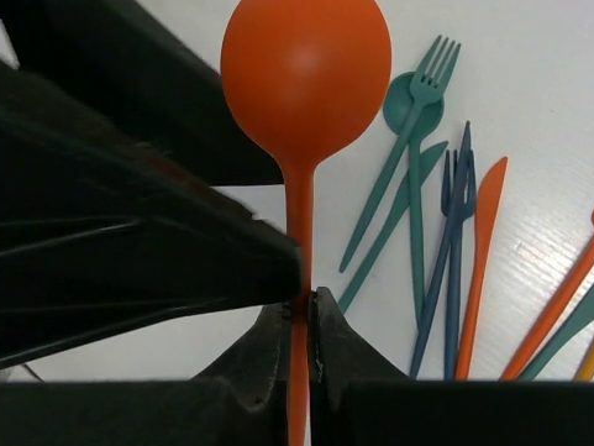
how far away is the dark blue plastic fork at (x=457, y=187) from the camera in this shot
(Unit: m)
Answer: 0.321
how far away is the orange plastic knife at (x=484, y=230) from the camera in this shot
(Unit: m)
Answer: 0.318
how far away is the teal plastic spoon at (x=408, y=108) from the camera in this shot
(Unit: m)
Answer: 0.329
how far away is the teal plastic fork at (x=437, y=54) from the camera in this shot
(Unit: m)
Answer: 0.321
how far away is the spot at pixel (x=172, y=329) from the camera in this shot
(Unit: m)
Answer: 0.405
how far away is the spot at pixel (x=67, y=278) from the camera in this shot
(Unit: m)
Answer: 0.100
